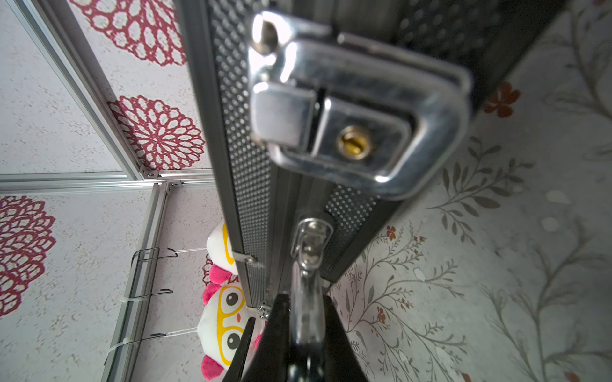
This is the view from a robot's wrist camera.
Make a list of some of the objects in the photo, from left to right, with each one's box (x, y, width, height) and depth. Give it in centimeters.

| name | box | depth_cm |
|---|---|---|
| aluminum frame | [7, 0, 138, 181] | 40.8 |
| aluminum frame | [101, 182, 70, 200] | 35.2 |
| white plush toy | [207, 222, 31, 62] | 41.8 |

